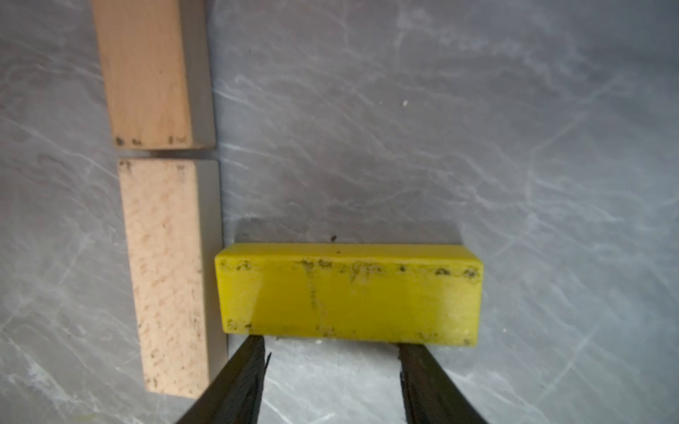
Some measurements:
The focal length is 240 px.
Query: how should the end effector move to reach the yellow block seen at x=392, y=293, relative to itself
Round it. Answer in a sentence.
Result: For the tool tip to get to the yellow block, move it 1 inch to the right, 1 inch up and 0 inches back.
